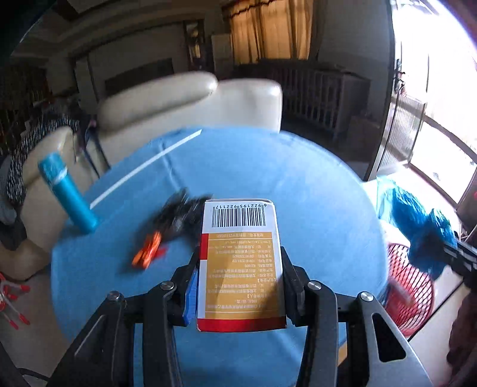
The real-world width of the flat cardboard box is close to 46 millimeters.
